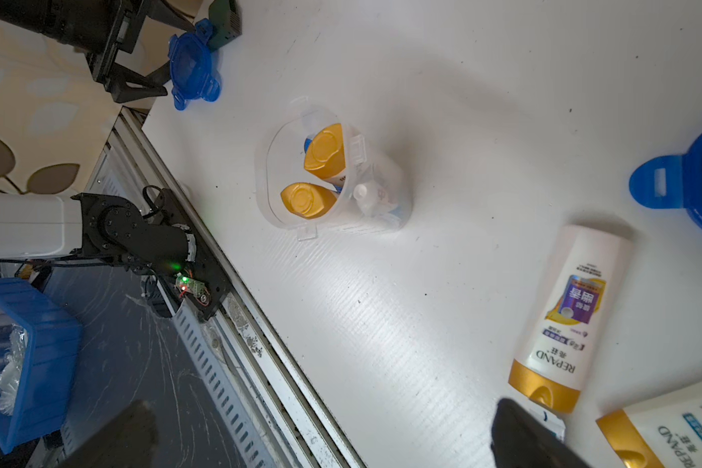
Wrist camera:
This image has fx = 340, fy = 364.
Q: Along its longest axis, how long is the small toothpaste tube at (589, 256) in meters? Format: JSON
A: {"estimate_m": 0.117}
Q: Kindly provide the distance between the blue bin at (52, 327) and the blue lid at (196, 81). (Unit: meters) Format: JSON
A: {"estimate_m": 0.455}
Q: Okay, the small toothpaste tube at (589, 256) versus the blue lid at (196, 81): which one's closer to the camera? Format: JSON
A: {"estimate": "small toothpaste tube"}
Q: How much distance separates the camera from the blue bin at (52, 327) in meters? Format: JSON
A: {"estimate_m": 0.569}
